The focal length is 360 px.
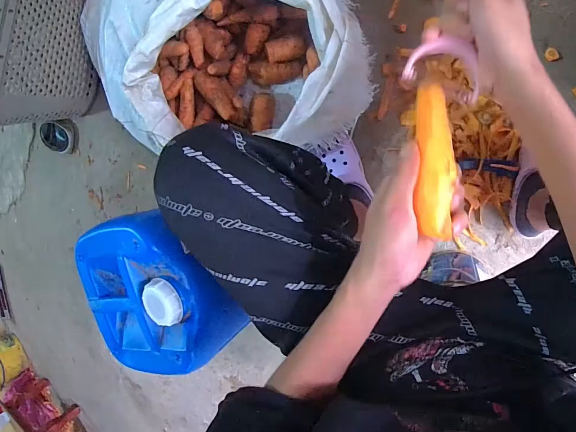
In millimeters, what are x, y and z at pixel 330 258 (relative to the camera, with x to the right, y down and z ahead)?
(42, 42, 362)

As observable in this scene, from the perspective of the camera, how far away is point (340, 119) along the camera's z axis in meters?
0.623

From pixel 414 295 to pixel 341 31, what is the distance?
0.436 metres

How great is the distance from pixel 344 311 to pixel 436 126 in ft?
0.570

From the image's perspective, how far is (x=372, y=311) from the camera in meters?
0.316

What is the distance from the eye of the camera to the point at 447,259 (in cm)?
64.2

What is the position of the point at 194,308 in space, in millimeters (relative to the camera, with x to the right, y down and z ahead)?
(-151, 139, 537)

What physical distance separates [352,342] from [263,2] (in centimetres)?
64.5

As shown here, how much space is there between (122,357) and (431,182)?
2.075 feet

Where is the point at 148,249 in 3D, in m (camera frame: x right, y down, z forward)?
(-0.213, 0.051, 0.518)

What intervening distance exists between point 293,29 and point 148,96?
0.321m

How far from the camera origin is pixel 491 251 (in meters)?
0.629

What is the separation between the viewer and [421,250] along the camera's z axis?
11.57 inches

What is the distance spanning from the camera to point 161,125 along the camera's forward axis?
674 millimetres

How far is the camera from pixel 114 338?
2.025ft

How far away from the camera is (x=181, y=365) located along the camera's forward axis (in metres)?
0.536

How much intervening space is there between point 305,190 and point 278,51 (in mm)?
384

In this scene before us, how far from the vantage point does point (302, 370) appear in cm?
32.1
